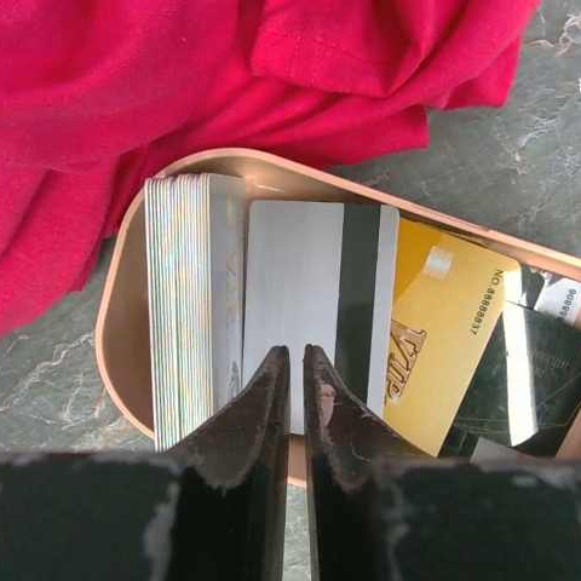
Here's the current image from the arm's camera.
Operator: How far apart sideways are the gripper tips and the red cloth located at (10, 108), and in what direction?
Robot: Close to 5.6 centimetres left.
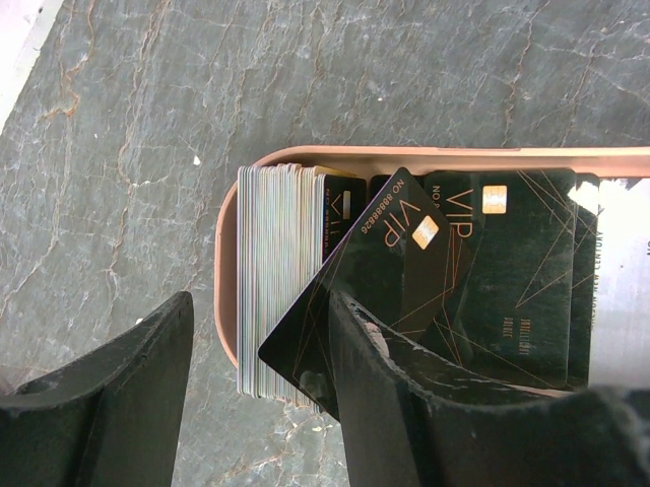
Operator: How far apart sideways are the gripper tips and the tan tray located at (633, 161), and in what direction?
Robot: Close to 13.6 centimetres right.
